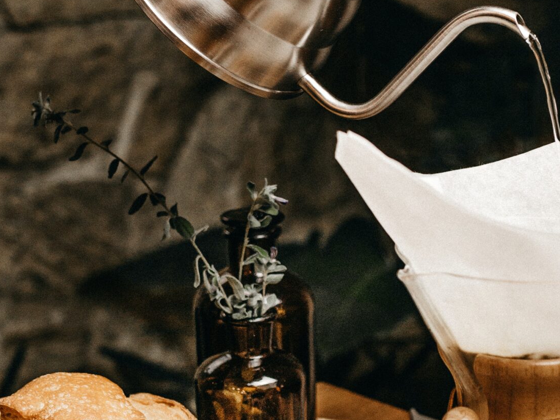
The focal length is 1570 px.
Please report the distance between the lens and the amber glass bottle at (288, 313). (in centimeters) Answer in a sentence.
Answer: The range from the camera to the amber glass bottle at (288, 313) is 105.5cm.
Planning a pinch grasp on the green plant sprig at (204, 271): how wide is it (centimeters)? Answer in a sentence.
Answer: Side to side, the width of the green plant sprig at (204, 271) is about 5.3cm.
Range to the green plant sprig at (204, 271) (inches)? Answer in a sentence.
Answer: The green plant sprig at (204, 271) appears at a camera distance of 39.6in.
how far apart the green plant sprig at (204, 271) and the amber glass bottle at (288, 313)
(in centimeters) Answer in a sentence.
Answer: From the green plant sprig at (204, 271) to the amber glass bottle at (288, 313) it is 7.6cm.
